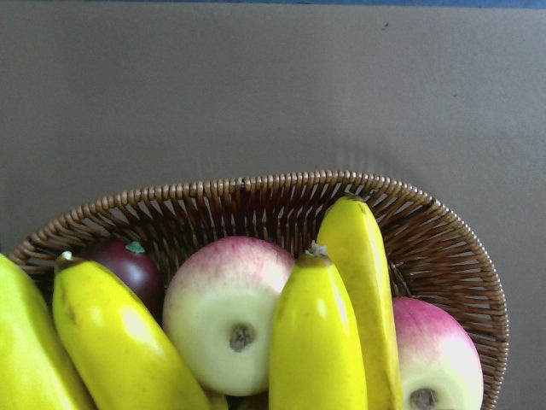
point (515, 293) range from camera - 29.0 cm.
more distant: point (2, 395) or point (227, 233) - Point (227, 233).
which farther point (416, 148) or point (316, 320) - Point (416, 148).
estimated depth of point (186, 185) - 19.9 cm.
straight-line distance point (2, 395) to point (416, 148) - 25.1 cm.
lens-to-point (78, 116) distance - 23.1 cm.
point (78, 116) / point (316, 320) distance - 18.0 cm.
